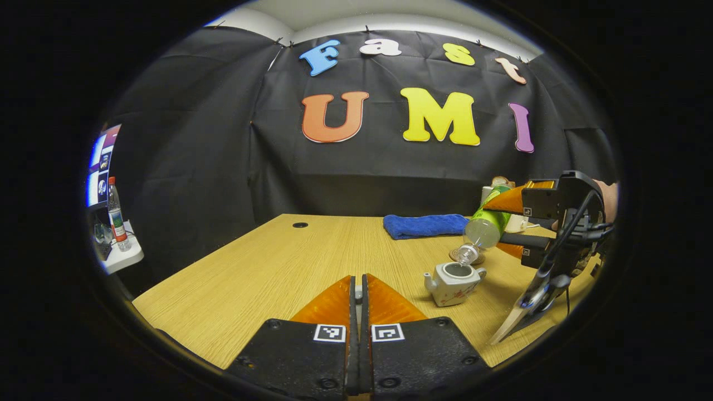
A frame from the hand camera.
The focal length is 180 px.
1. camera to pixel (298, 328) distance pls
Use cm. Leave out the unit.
6.4
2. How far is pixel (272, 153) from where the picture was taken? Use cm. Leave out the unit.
70.8
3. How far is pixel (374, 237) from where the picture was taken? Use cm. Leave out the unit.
49.5
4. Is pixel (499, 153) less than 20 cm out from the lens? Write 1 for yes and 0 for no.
0
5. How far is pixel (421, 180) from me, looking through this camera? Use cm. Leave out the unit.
66.3
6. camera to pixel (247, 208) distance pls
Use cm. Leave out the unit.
71.4
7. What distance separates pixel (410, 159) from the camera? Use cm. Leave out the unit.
65.9
